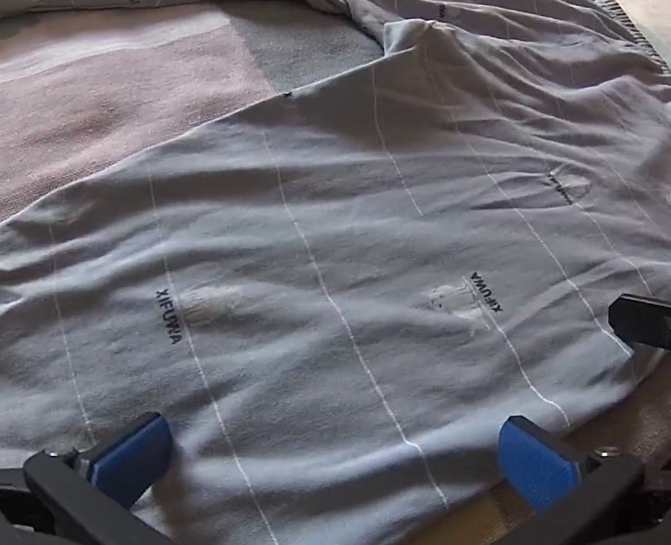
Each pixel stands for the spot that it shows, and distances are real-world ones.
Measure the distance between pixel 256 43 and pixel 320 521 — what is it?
9.19 inches

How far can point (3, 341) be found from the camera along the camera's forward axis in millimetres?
148

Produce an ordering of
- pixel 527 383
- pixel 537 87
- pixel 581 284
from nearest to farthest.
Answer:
pixel 527 383 < pixel 581 284 < pixel 537 87

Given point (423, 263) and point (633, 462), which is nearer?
point (633, 462)

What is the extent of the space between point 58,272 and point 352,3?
221mm

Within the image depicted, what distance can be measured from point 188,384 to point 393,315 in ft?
0.243

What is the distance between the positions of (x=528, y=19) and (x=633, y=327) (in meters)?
0.240

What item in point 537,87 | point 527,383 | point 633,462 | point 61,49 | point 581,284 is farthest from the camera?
point 537,87

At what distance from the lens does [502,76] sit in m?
0.269

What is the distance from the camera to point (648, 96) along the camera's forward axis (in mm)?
307

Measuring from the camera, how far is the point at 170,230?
18.1 cm

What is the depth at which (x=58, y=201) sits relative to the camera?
174 mm

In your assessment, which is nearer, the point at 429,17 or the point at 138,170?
the point at 138,170

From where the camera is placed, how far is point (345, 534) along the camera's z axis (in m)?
0.141

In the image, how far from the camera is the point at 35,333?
0.499 ft

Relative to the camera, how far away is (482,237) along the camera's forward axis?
208 mm

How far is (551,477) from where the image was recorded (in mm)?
104

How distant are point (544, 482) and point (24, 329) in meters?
0.163

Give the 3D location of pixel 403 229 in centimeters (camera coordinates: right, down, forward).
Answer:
(2.7, -1.7, 20.2)

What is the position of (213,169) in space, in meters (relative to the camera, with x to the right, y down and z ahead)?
(-0.048, -0.041, 0.198)

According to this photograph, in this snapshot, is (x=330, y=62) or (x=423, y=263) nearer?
(x=423, y=263)

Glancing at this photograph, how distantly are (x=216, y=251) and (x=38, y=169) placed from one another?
0.302 feet

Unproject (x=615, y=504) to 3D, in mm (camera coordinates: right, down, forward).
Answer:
(48, 39, 72)
